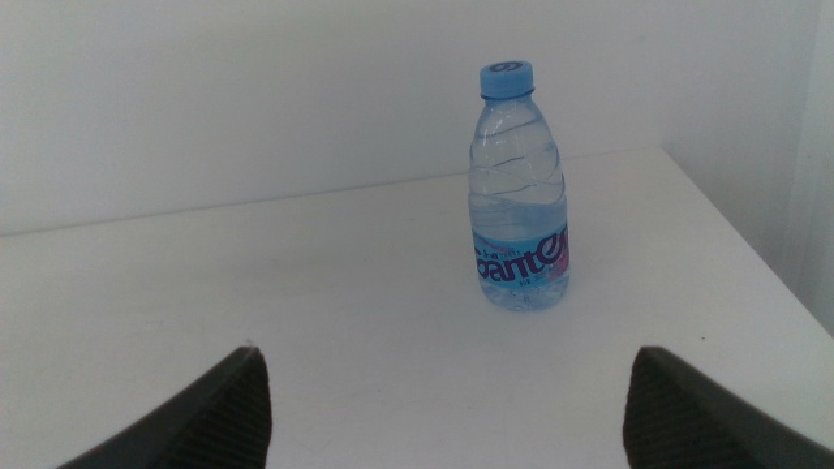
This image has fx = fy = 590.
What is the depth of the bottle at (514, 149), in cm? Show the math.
Real span ≈ 16.4 cm
Opposite edges: (510, 61), (522, 308)
Span in the image = √((522 − 510)² + (308 − 61)²) = 247 px
Distance = focal length × real span / span in the image = 590 × 16.4 / 247 = 39.2 cm
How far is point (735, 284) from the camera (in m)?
0.41
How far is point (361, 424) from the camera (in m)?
0.34
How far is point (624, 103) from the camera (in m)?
0.59
